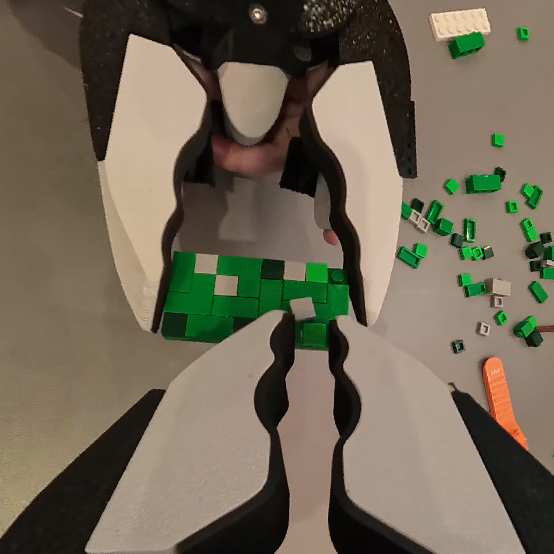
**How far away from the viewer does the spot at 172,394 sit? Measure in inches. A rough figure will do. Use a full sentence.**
The camera sees the spot at 172,394 at a depth of 4 in.

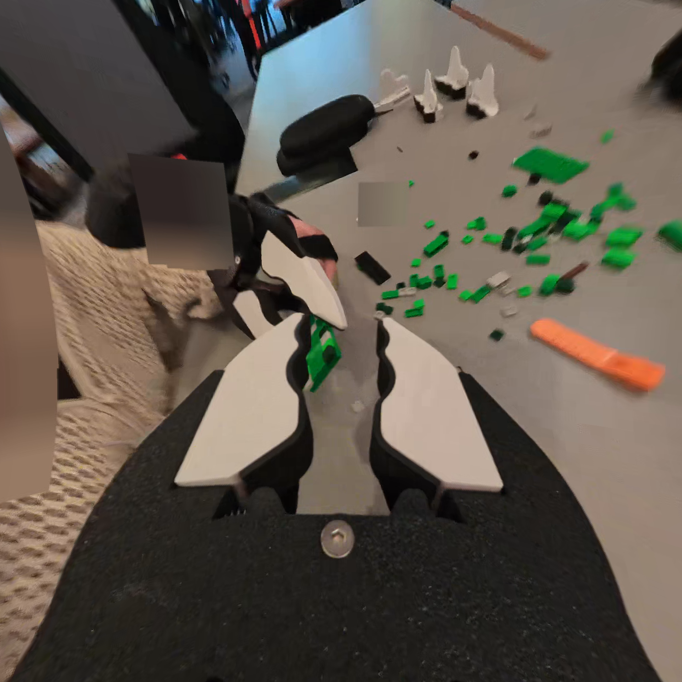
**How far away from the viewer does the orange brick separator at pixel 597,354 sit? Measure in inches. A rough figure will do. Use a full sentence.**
The camera sees the orange brick separator at pixel 597,354 at a depth of 8 in.

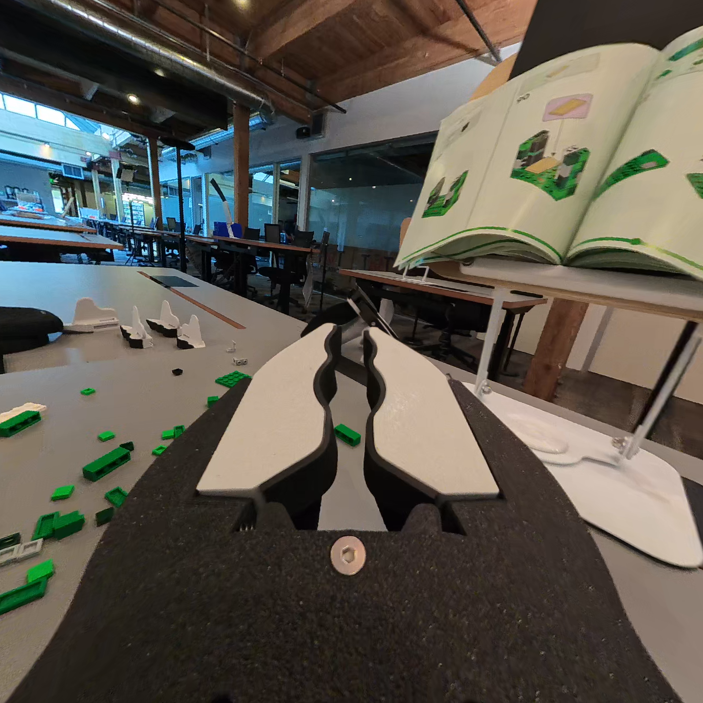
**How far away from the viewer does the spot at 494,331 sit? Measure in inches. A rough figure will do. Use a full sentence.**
The camera sees the spot at 494,331 at a depth of 13 in.

